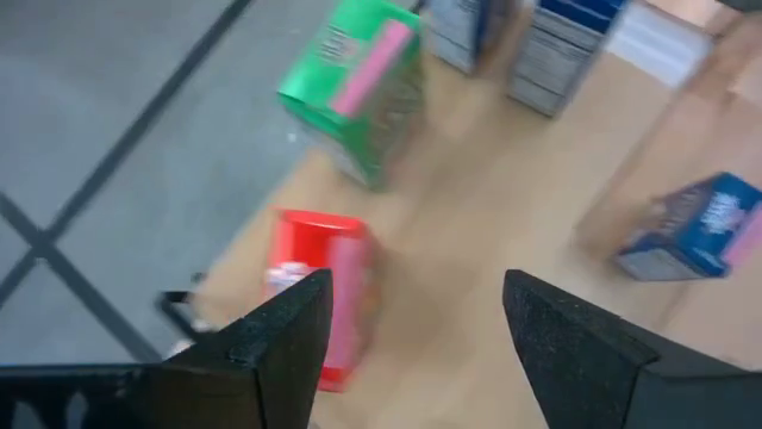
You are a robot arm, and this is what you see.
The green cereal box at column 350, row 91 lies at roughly 18 centimetres from the camera.
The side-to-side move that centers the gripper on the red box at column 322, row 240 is 4 centimetres left.
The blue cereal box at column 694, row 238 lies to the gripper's right.
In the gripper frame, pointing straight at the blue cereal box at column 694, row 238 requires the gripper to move down.
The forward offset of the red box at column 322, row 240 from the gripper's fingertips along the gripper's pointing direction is 6 centimetres.
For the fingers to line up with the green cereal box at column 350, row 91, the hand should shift 3 centimetres left.
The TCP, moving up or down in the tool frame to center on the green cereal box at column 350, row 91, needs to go 5 centimetres up.
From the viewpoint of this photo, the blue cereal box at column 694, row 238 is 28 centimetres away.
